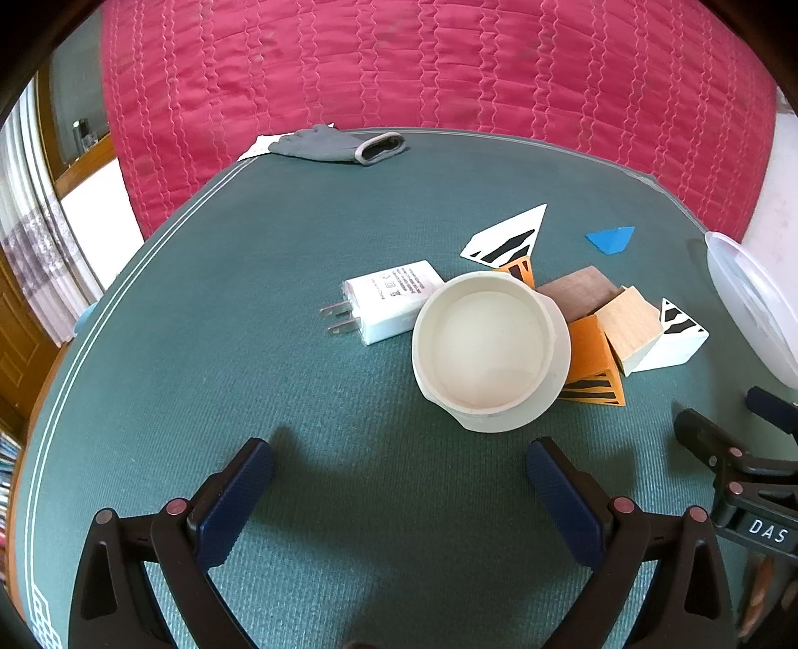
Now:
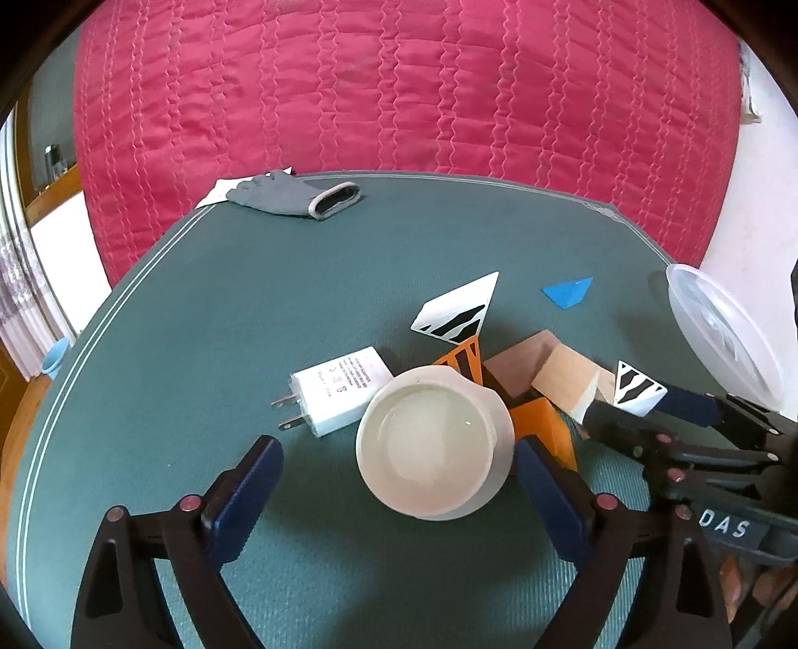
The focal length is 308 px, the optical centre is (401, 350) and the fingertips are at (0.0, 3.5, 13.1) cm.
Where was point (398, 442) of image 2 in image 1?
[455, 337]
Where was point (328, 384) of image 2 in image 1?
[381, 289]
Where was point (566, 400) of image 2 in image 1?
[614, 328]
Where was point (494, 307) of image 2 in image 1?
[541, 242]
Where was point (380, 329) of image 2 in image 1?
[427, 255]
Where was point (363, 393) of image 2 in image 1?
[417, 297]
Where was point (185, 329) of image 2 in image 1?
[228, 258]
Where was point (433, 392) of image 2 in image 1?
[491, 293]
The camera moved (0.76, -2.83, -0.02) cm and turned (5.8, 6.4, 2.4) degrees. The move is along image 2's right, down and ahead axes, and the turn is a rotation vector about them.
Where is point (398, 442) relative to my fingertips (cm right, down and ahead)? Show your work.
Same point in image 1: (455, 337)
Lens distortion: small
Corrected for the turn = (455, 337) rotated by (-5.8, -6.4, -2.4) degrees = (420, 367)
Disparity in y = 367 - 442 = -75 px
Pixels from centre = 367 - 350 = 17 px
Depth = (focal length * move down - pixels from centre * move ahead) / disparity = (308 * (-2.83) - 17 * (-0.02)) / (-75) = (-871.64 - (-0.34)) / (-75) = -871.3 / (-75) = 11.6 cm
Right of the camera = (x - centre x) * depth / focal length = (398 - 401) * 11.6 / 308 = -0.1 cm
Down from the camera = (y - centre y) * depth / focal length = (442 - 350) * 11.6 / 308 = 3.5 cm
Offset = (right, down, depth) - fingertips = (-0.1, 3.5, 11.6) - (0.0, 3.5, 13.1) = (-0.1, 0.0, -1.5) cm
Between the fingers? yes
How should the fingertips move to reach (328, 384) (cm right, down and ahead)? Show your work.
Same point in image 1: (381, 289)
Lens distortion: small
Corrected for the turn = (381, 289) rotated by (-5.8, -6.4, -2.4) degrees = (345, 322)
Disparity in y = 322 - 384 = -62 px
Pixels from centre = 322 - 350 = -28 px
Depth = (focal length * move down - pixels from centre * move ahead) / disparity = (308 * (-2.83) - (-28) * (-0.02)) / (-62) = (-871.64 - 0.56) / (-62) = -872.2 / (-62) = 14.1 cm
Right of the camera = (x - centre x) * depth / focal length = (328 - 401) * 14.1 / 308 = -3.3 cm
Down from the camera = (y - centre y) * depth / focal length = (384 - 350) * 14.1 / 308 = 1.6 cm
Offset = (right, down, depth) - fingertips = (-3.3, 1.6, 14.1) - (0.0, 3.5, 13.1) = (-3.3, -1.9, 1.0) cm
Between the fingers? no
